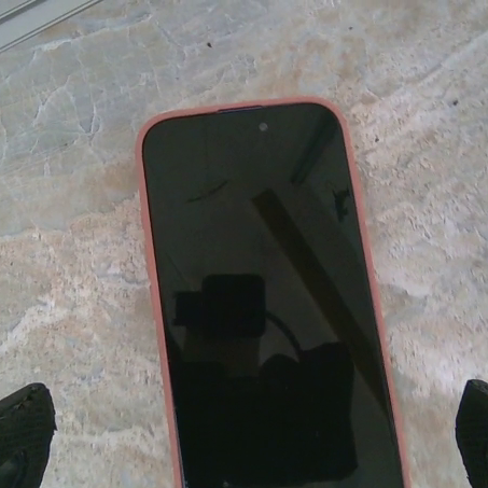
Compute the lateral displacement of the salmon-pink phone case at [329, 105] from the center of the fingertips.
=> right: 2.7 centimeters
Distance the end effector must still advance to come level with the glossy dark-screened phone at [280, 398]?
=> 3.4 centimeters
Along the approach vector, what's the offset from the TCP to the salmon-pink phone case at [329, 105]?
=> 9.1 centimeters
